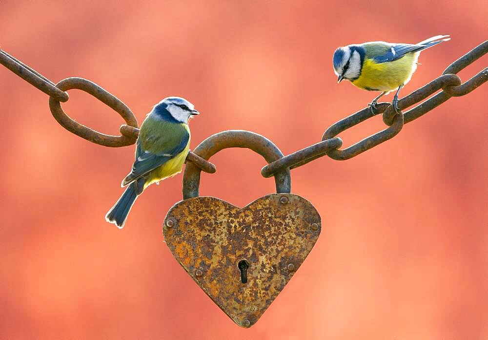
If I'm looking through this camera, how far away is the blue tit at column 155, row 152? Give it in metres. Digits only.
0.687
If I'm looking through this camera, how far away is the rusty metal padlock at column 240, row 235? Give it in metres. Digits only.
0.565
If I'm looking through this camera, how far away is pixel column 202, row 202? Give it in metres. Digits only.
0.563
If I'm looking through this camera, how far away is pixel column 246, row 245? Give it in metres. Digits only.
0.564
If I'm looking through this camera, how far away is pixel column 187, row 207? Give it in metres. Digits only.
0.563
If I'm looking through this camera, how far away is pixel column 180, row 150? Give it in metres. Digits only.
0.684
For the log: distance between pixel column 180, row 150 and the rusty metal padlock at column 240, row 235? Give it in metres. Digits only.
0.144
